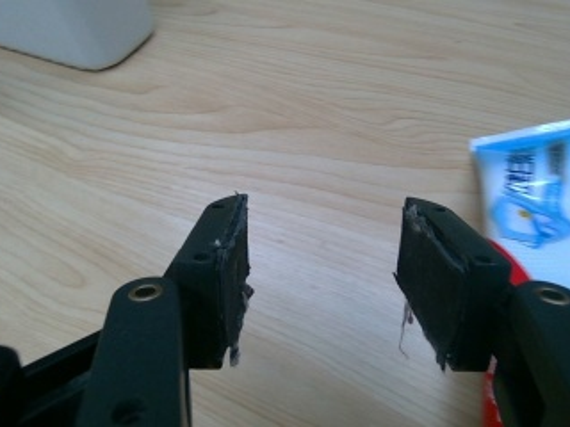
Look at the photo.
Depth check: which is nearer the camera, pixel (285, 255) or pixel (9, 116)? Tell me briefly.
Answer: Should be pixel (285, 255).
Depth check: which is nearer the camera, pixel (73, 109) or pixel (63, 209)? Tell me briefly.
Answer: Should be pixel (63, 209).
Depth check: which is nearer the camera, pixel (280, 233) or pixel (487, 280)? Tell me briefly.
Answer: Should be pixel (487, 280).
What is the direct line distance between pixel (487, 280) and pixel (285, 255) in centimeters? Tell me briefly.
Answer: Looks like 11.5 cm.
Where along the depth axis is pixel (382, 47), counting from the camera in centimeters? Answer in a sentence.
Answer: That's 27.1 cm.
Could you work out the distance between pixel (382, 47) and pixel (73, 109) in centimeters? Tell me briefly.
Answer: Looks like 21.0 cm.
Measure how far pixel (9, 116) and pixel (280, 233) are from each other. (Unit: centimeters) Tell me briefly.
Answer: About 19.5 cm.
